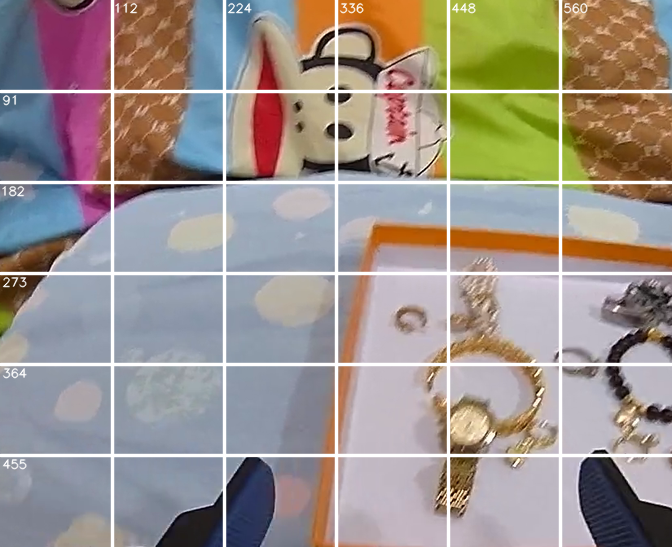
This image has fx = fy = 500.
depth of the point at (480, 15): 45.2 centimetres
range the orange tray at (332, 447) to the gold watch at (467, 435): 5.7 centimetres
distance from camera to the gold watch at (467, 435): 19.2 centimetres
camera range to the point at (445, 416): 20.0 centimetres
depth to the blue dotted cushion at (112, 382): 24.7 centimetres
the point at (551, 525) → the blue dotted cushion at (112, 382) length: 22.4 centimetres
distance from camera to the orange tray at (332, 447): 17.9 centimetres
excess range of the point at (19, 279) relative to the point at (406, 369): 23.1 centimetres
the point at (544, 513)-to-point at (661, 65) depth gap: 27.3 centimetres
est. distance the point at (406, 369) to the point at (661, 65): 47.7 centimetres
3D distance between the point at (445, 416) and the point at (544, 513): 5.8 centimetres
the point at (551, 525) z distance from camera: 16.6 centimetres
